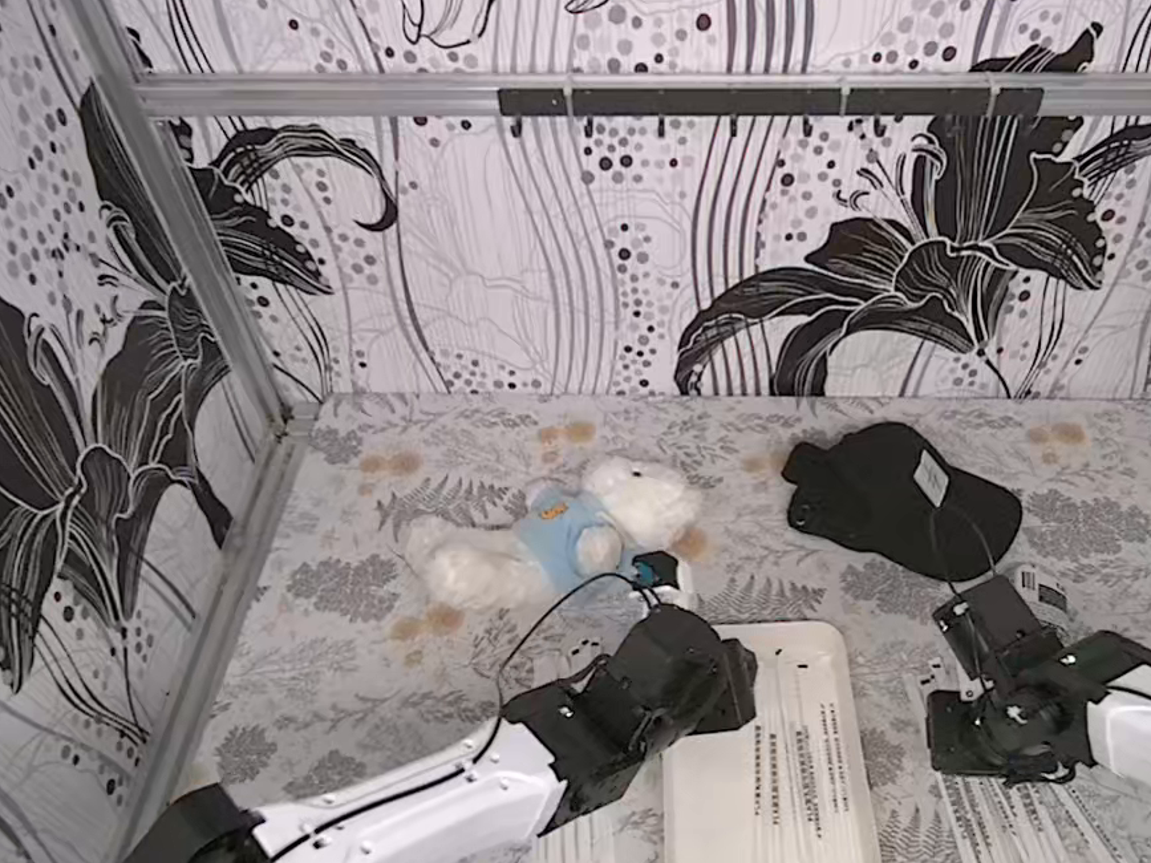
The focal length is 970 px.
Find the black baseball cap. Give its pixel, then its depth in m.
(886, 490), 1.074 m
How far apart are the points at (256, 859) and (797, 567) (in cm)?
71.9
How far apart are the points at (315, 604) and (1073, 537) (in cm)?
85.2
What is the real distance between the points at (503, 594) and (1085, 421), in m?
0.76
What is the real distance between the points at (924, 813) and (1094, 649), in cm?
32.8
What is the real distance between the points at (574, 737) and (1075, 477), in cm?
78.9
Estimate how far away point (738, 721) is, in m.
0.75
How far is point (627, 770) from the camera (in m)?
0.63
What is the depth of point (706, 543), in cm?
110.9
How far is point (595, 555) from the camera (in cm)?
94.0
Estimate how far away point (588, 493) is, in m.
1.04
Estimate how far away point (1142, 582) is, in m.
1.07
